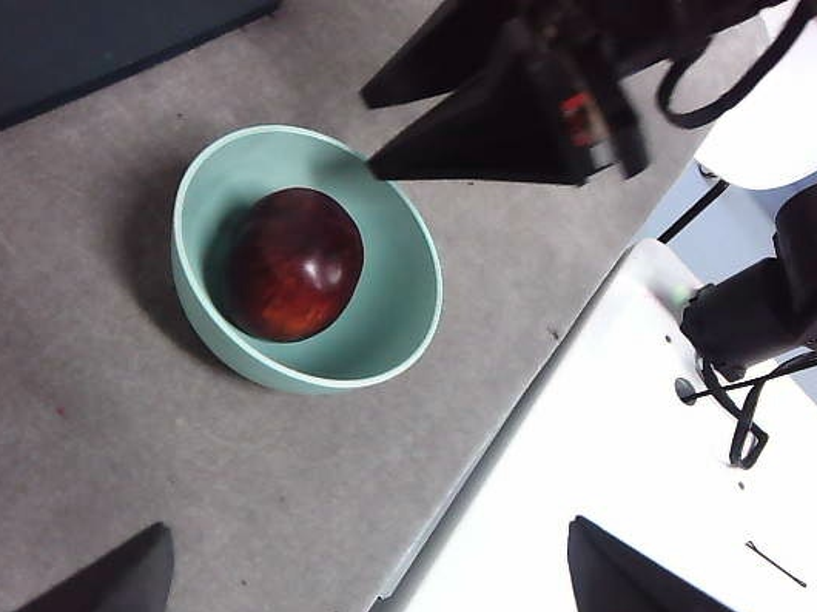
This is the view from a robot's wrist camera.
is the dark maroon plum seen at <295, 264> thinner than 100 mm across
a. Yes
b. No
a
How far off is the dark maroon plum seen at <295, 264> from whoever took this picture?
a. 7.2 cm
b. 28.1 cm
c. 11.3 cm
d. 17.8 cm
b
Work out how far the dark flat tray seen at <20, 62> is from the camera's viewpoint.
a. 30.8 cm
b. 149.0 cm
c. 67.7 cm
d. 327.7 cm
a
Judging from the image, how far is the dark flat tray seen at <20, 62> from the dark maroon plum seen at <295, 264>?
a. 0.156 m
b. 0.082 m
a
